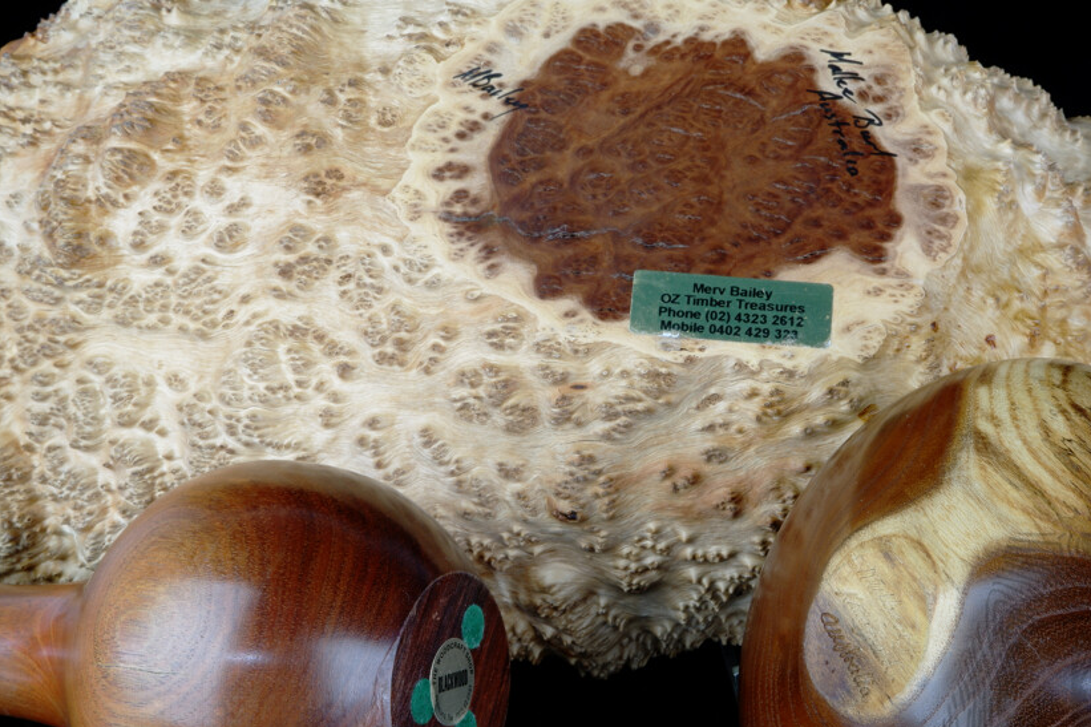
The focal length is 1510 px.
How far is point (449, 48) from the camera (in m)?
0.437
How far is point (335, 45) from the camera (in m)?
0.448
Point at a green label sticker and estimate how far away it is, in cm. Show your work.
Location: (732, 309)
Endpoints: (631, 301), (832, 315)
Size in pixels = √((832 − 631)² + (315 − 301)²) = 201 px
Real size ≈ 5.4 cm
Depth = focal length × real size ÷ size in pixels = 1510 × 5.4 ÷ 201 = 40.6 cm
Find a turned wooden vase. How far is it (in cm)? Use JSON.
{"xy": [249, 670], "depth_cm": 32.6}
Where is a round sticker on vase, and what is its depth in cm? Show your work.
Location: (452, 682)
Endpoints: (449, 723), (456, 638)
Size in pixels = √((456 − 449)² + (723 − 638)²) = 85 px
Real size ≈ 1.9 cm
Depth = focal length × real size ÷ size in pixels = 1510 × 1.9 ÷ 85 = 33.8 cm
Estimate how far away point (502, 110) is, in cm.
42.6
